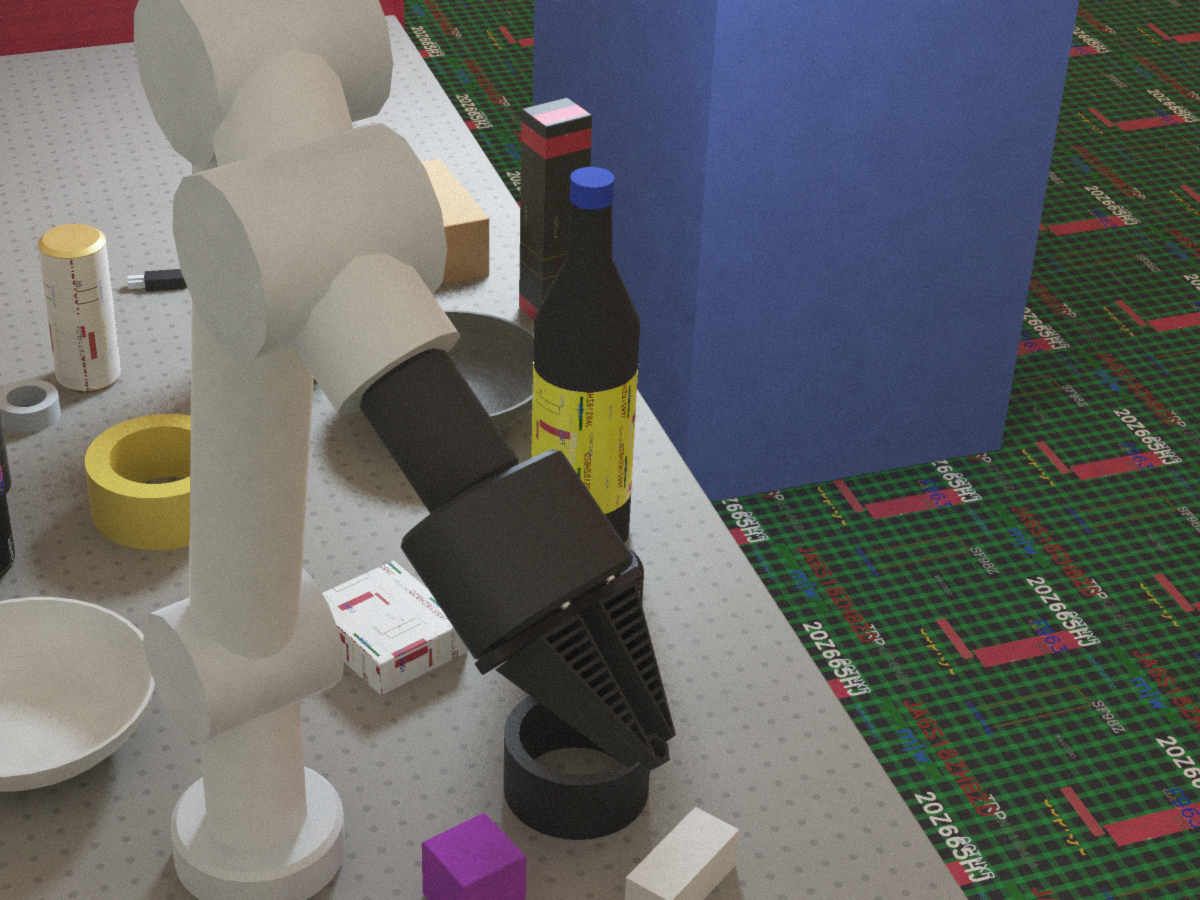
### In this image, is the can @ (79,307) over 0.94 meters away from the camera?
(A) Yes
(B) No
A

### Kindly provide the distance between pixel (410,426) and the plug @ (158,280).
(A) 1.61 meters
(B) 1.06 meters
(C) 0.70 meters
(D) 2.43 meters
B

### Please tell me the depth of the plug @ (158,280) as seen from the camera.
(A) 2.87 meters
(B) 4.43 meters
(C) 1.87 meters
C

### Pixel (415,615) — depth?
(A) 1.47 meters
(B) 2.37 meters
A

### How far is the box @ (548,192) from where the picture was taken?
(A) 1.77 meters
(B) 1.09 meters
A

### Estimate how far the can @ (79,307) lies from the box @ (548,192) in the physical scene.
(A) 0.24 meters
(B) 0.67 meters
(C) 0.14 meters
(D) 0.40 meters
D

